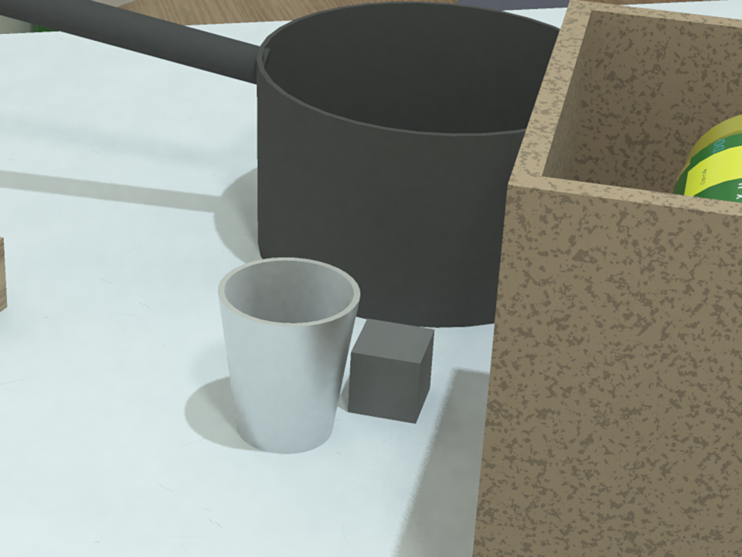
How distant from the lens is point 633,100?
2.661ft

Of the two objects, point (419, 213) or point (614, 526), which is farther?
point (419, 213)

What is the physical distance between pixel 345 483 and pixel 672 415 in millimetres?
231

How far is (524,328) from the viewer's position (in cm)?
65.8

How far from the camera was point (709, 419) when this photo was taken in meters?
0.660

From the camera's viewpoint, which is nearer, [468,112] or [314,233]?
[314,233]

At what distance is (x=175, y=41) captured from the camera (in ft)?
3.338

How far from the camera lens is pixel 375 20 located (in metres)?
1.099

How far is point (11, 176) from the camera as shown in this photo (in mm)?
1124

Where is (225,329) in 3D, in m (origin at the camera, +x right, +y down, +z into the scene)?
(-0.068, 0.024, 0.851)

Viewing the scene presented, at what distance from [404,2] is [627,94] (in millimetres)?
316

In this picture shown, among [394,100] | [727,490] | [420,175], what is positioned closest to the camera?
[727,490]

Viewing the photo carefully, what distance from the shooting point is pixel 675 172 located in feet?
2.699

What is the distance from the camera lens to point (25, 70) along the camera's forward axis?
1.276 m

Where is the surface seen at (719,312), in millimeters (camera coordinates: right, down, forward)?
(123, 12, 639)

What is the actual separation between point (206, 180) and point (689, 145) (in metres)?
0.402

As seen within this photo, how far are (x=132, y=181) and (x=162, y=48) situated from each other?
132mm

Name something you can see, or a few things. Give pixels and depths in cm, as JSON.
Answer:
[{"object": "cube", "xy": [390, 370], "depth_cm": 88.9}, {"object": "pot", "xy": [361, 175], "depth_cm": 94.9}]
